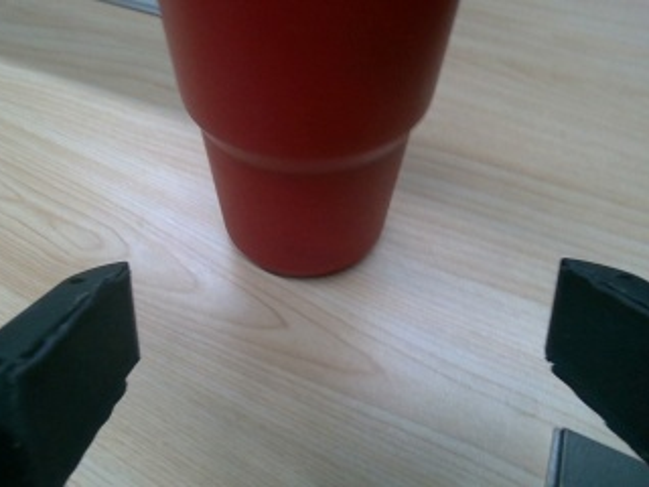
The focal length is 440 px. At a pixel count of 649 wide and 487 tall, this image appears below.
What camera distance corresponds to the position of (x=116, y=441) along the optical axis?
0.141 metres

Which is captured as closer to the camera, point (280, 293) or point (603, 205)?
point (280, 293)

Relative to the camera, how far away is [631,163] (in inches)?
9.40

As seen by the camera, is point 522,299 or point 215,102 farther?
point 522,299

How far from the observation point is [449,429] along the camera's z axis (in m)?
0.150

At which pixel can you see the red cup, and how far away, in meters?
[309, 132], 0.118 meters

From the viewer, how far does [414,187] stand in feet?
0.719

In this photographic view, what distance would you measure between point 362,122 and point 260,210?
5.0 cm

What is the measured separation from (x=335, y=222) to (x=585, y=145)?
0.561 feet

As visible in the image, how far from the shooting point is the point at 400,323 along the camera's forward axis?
6.82 inches

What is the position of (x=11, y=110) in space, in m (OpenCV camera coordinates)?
(-0.182, -0.077, 0.244)

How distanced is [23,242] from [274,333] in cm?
12.1

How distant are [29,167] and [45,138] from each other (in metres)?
0.022

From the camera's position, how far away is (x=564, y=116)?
261mm

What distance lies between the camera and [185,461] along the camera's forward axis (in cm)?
13.9

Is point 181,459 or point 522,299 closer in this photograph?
point 181,459

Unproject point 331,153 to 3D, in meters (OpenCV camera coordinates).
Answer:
(0.002, -0.025, 0.124)

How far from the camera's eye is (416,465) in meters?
0.143
